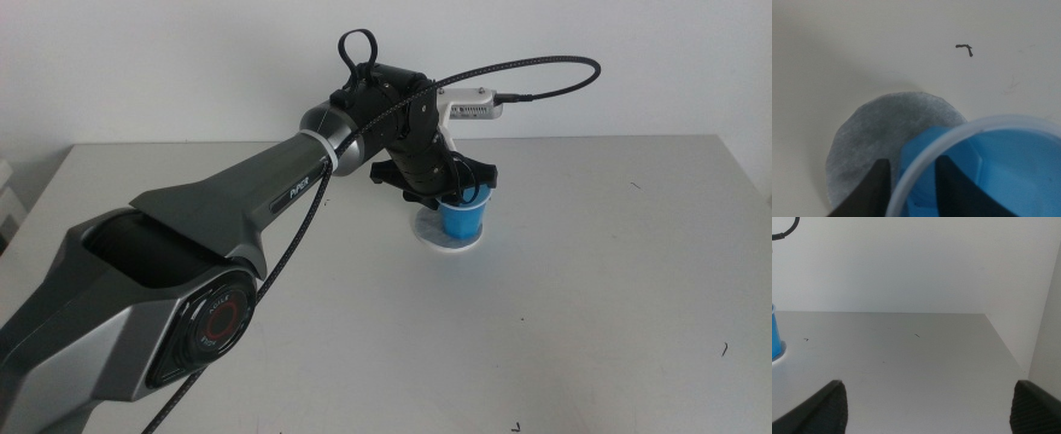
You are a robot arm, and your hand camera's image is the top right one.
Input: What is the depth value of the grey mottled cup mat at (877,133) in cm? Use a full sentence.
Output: Measured from the camera, the grey mottled cup mat at (877,133) is 14.7cm away.
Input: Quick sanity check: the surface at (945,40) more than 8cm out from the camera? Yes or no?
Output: Yes
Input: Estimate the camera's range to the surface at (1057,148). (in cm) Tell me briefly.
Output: The surface at (1057,148) lies at roughly 16.8cm from the camera.
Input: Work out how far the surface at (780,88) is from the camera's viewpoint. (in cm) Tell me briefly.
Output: The surface at (780,88) appears at a camera distance of 14.8cm.
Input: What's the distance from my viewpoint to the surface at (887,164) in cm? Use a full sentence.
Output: Along the camera's viewing axis, the surface at (887,164) is 11.0cm out.
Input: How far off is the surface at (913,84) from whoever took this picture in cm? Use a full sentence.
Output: From where the picture was taken, the surface at (913,84) is about 16.3cm away.
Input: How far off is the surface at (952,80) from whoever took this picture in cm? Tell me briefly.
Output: The camera is separated from the surface at (952,80) by 16.9cm.
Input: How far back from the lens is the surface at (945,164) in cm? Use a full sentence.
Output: The picture puts the surface at (945,164) at a depth of 10.7cm.
